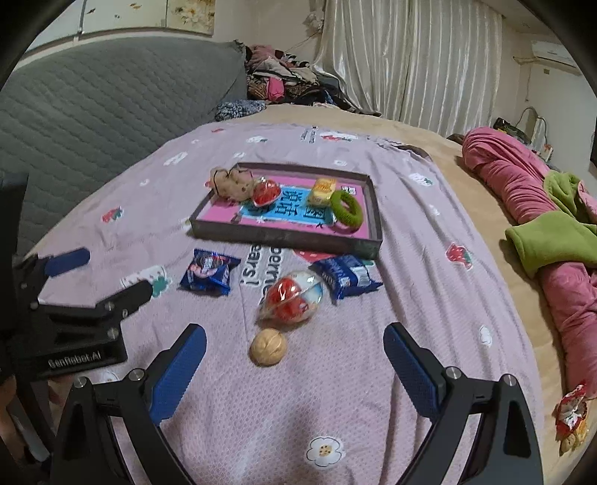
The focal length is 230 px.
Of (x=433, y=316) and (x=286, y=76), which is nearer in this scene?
(x=433, y=316)

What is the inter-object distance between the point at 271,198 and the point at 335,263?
175 millimetres

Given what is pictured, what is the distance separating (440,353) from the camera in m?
0.208

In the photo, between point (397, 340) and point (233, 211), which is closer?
point (397, 340)

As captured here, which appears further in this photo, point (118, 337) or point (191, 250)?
point (191, 250)

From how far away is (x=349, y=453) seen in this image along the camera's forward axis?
14.4 centimetres

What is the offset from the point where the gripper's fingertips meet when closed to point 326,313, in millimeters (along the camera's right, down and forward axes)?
(33, 23, 123)

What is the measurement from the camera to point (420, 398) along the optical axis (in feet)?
0.225

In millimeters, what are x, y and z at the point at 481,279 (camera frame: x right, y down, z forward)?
(314, 32, 295)

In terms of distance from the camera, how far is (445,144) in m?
1.021

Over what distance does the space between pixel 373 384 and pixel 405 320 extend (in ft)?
0.288

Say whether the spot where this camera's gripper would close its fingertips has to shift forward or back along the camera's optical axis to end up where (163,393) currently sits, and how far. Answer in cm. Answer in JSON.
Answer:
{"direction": "back", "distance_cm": 6.6}

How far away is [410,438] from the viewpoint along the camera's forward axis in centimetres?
14.9

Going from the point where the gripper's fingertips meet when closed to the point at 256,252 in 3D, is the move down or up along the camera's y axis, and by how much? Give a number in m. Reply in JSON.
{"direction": "up", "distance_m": 0.049}

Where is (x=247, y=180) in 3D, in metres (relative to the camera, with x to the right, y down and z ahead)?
(-0.097, -0.159, 0.428)

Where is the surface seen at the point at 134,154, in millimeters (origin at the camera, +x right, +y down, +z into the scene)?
(-608, -398, 630)

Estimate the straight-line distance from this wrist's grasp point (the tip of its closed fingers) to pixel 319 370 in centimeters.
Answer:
10.3

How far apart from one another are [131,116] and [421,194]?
997 millimetres

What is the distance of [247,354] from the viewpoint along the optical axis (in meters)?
0.214

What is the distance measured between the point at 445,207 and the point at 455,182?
0.833ft

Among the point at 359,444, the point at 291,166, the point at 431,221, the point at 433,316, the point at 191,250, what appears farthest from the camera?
the point at 291,166

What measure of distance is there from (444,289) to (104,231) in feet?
2.004

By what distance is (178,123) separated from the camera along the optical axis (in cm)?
82.5

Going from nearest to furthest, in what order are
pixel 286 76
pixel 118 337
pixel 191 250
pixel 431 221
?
pixel 118 337 → pixel 191 250 → pixel 431 221 → pixel 286 76

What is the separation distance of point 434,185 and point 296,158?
0.390m

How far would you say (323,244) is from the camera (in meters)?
0.333

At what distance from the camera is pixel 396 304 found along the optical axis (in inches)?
10.31
